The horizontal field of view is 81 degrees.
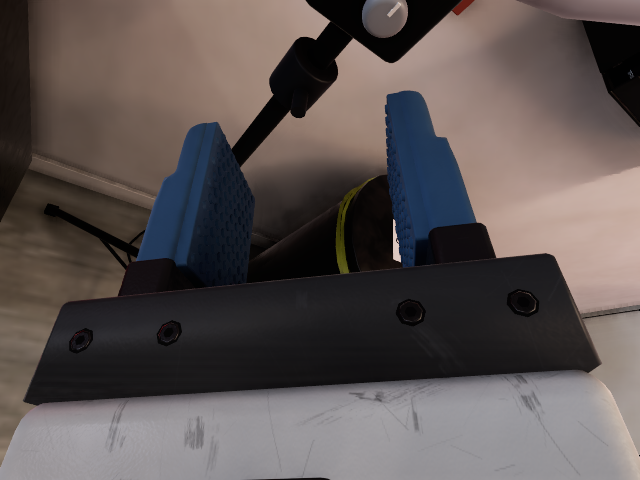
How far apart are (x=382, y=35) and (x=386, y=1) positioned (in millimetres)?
20

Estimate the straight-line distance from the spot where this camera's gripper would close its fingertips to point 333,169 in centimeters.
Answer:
71.9

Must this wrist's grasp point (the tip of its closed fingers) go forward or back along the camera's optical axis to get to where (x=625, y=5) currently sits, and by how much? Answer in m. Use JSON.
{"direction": "forward", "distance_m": 0.086}

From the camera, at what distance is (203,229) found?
3.76 inches

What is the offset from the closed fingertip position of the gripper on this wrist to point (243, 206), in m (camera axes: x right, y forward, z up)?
(-0.024, 0.003, -0.017)

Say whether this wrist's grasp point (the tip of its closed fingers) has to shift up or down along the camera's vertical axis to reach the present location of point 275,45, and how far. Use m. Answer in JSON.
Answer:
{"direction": "up", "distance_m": 0.265}

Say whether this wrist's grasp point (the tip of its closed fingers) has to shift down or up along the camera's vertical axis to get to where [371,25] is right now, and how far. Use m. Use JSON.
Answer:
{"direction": "up", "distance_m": 0.095}

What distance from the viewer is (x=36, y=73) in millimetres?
656

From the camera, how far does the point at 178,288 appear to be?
8.7cm

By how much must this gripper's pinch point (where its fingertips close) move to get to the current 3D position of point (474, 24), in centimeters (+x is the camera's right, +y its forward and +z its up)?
(21.5, 38.8, 26.6)

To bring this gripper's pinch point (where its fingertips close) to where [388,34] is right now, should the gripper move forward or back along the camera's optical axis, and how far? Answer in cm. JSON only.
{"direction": "forward", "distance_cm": 9.5}

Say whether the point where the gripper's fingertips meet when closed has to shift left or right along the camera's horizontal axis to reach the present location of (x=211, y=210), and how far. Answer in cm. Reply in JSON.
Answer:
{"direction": "left", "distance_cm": 2.7}

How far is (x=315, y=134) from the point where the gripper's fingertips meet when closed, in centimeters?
63.6

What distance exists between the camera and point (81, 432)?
6.0 centimetres

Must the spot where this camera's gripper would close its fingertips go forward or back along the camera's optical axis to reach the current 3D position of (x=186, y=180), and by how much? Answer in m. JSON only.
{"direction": "back", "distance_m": 0.027}

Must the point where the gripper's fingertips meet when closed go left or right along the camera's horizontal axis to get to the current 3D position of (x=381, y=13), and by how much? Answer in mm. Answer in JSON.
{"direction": "right", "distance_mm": 38}

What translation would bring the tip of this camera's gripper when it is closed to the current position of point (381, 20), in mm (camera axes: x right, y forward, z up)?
(38, 88, 96)

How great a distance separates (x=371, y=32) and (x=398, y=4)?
2.2cm

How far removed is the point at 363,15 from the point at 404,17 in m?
0.023

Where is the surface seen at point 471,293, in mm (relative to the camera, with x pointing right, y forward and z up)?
(25, 63, -9)
